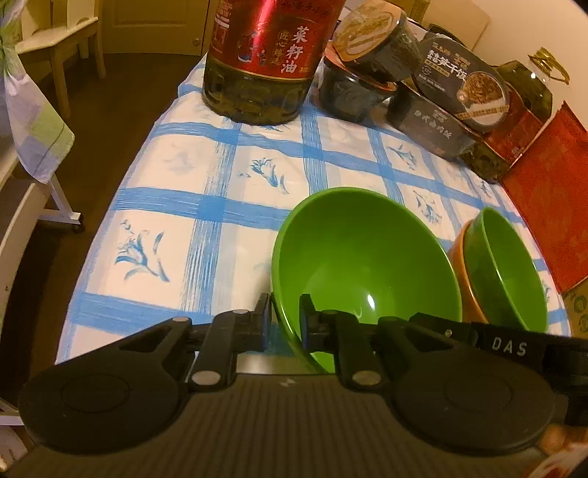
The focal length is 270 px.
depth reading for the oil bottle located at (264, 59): 27 cm.
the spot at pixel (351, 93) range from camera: 37 cm.
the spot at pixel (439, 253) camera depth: 19 cm.
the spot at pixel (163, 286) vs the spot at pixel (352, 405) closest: The spot at pixel (352, 405).
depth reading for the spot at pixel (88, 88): 101 cm.
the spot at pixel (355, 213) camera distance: 21 cm.
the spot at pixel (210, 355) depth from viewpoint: 7 cm.
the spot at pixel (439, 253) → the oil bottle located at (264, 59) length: 28 cm.
